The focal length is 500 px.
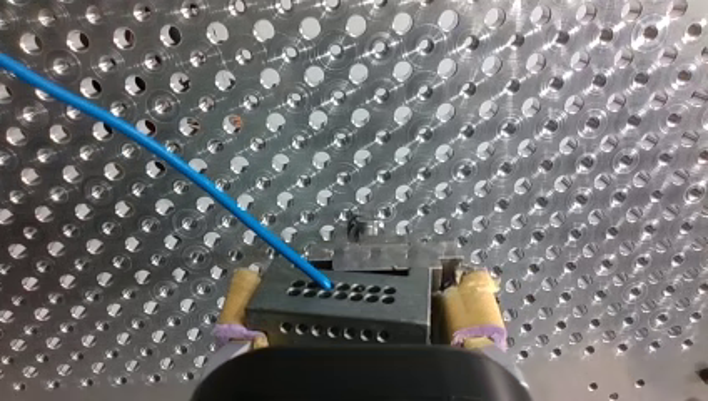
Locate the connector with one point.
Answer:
(343,309)

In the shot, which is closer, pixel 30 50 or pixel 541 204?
pixel 30 50

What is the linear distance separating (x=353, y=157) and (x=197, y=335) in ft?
0.445

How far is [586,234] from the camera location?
0.267 meters

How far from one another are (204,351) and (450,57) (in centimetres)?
20.7

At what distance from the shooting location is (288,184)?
0.247 meters

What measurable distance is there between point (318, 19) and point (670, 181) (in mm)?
191

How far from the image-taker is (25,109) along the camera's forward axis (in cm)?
22.8

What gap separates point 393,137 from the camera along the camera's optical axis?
0.788ft

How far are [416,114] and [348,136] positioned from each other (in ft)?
0.111

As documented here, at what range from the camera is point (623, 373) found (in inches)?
12.21

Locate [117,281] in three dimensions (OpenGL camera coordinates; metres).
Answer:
(-0.126, -0.035, -0.267)

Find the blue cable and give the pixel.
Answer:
[167,157]

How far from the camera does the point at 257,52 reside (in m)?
0.219

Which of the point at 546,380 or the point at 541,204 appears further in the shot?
the point at 546,380

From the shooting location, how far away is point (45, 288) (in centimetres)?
26.8

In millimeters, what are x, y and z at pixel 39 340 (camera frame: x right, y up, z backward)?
(-177, -70, -282)

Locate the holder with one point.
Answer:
(368, 248)

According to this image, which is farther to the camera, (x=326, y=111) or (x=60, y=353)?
(x=60, y=353)

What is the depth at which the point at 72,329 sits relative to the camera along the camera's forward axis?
11.02 inches
